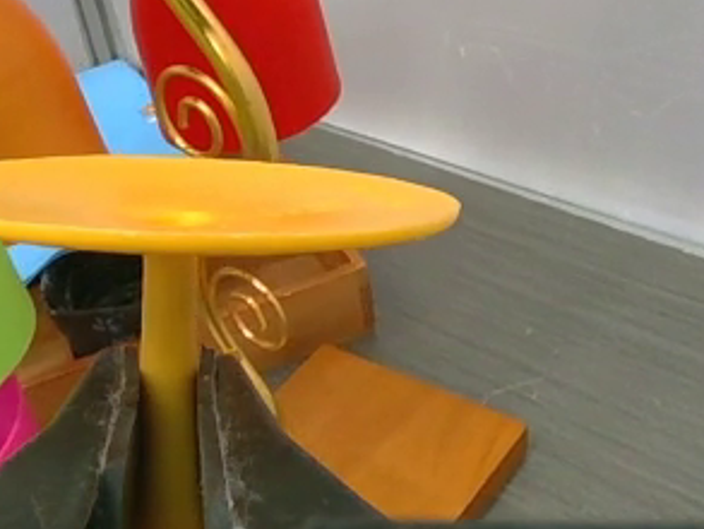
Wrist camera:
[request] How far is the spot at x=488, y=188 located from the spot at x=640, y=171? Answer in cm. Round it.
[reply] 10 cm
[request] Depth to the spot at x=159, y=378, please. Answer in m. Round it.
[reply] 0.12 m
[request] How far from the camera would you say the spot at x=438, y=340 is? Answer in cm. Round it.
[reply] 55 cm
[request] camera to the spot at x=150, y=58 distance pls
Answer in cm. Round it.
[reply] 32 cm
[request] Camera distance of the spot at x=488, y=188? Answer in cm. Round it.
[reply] 66 cm
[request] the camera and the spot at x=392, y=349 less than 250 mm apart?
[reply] Nope
